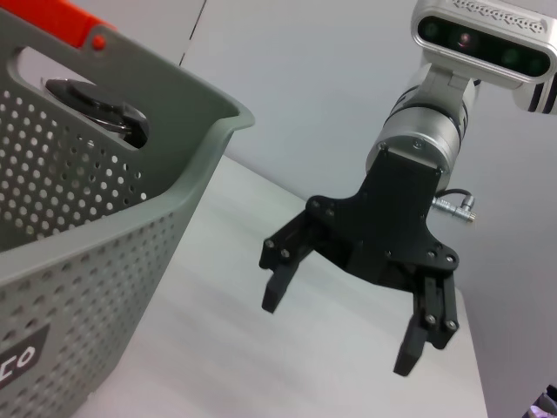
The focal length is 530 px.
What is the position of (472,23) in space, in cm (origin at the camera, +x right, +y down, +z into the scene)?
(11.1, -10.6, 29.9)

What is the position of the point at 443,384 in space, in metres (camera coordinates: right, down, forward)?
(0.172, 0.174, 0.540)

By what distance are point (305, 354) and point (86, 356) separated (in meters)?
0.248

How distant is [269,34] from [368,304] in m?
0.421

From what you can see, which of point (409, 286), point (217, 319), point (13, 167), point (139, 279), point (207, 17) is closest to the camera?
point (139, 279)

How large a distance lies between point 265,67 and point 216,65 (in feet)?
0.251

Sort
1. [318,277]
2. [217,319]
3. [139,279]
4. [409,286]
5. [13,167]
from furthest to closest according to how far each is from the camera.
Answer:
[318,277], [217,319], [13,167], [409,286], [139,279]

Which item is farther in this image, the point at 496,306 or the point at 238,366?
the point at 496,306

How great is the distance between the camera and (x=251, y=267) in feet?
1.860

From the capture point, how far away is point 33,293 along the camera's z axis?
176mm

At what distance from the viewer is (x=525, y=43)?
11.47 inches

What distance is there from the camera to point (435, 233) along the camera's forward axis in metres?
0.824

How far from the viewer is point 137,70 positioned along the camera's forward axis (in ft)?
1.097

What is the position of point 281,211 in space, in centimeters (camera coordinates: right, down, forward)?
(1.2, -0.2, 76.5)

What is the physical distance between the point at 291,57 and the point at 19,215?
514 mm

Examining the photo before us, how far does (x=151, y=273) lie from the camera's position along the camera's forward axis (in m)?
0.287

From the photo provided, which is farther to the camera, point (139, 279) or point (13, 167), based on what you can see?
point (13, 167)

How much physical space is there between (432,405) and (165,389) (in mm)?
268

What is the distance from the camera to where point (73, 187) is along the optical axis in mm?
365

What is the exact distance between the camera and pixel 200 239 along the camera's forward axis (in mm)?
569

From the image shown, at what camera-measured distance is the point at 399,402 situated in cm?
47.4

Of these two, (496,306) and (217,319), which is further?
(496,306)

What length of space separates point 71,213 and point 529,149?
2.098 feet
